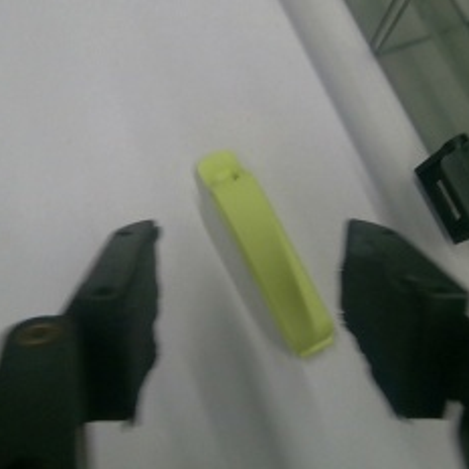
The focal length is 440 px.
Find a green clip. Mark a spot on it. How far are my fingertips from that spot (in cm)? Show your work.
Where the fingertips would meet: pixel (246, 251), depth ≈ 11.2 cm
Green clip: pixel (269, 255), depth ≈ 12.8 cm
Ahead = object depth − fingertip depth = 12.8 − 11.2 = 1.6 cm
Right of the fingertips ≈ 0.8 cm
Down from the fingertips ≈ 0.2 cm
Straight-line distance = √(ahead² + right² + down²) = √(1.6² + 0.8² + 0.2²) = 1.8 cm
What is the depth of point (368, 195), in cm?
14.3
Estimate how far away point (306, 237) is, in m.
0.140
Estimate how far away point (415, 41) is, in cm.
13.0
